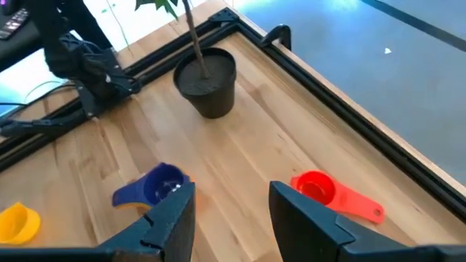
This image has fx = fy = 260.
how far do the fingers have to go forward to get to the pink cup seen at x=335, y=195 It's 0.246m.
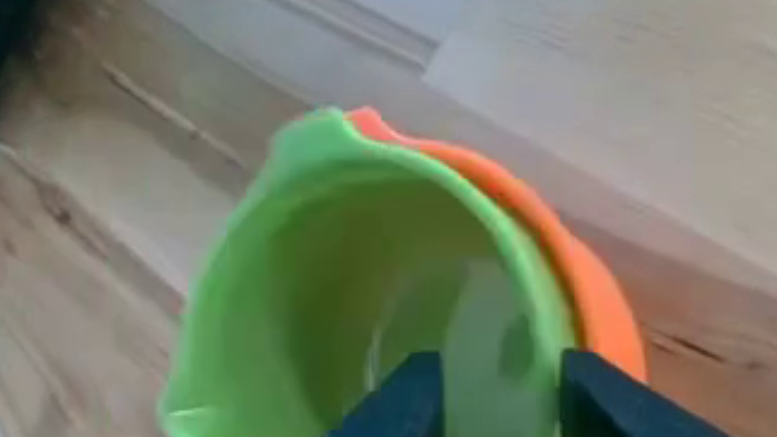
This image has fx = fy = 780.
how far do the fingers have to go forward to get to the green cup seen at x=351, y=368 It's 0.052m.
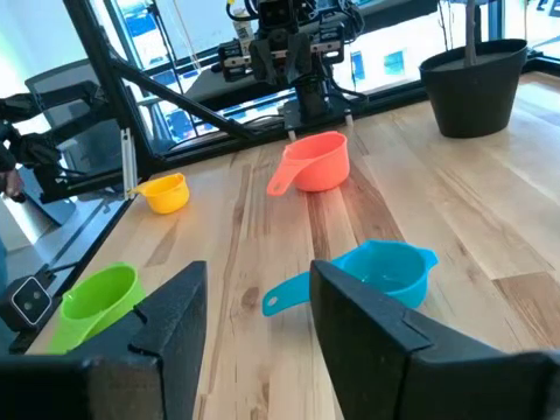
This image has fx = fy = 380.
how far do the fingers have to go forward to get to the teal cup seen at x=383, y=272 It's 0.181m.
